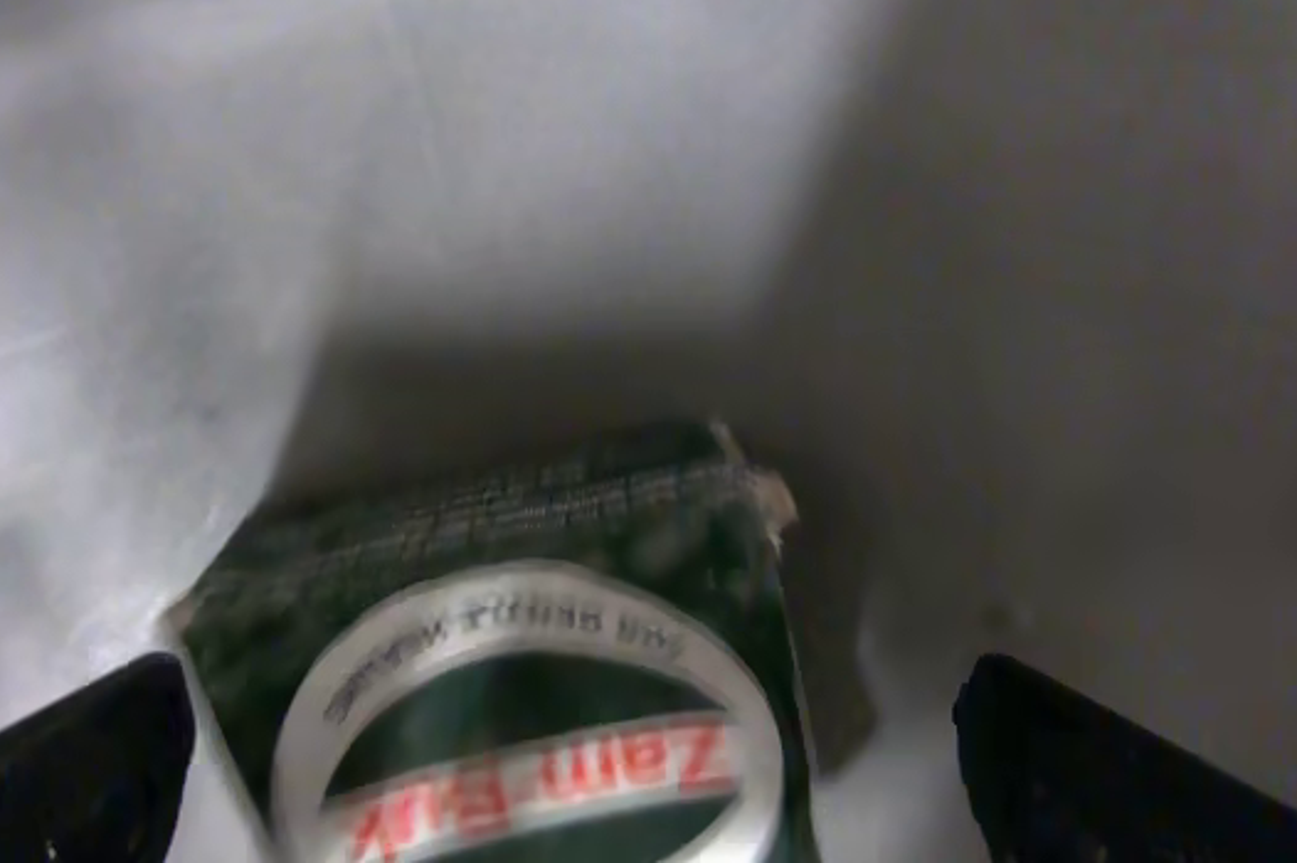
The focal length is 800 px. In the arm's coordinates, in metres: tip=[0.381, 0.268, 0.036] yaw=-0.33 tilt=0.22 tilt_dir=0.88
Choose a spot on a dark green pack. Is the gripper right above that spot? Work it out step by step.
Dark green pack: at (511, 590)
Spot straight below the gripper: (560, 704)
Gap right in the picture ≈ -0.006 m
Gap up in the picture ≈ 0.020 m
Picture right, in the arm's axes = (cos(yaw), sin(yaw)) = (cos(-0.33), sin(-0.33)) = (0.946, -0.324)
Picture up, in the arm's axes = (-sin(yaw), cos(yaw)) = (0.324, 0.946)
Move = gap right × picture right + gap up × picture up = -0.006 × (0.946, -0.324) + 0.020 × (0.324, 0.946) = (0.001, 0.021) m
New position = tip + move = (0.381, 0.268) + (0.001, 0.021) = (0.382, 0.289) m
Distance to move = √(0.001² + 0.021²) = 0.021 m
Lined up (within 0.02 m)? 0.021 ≥ 0.02, so no
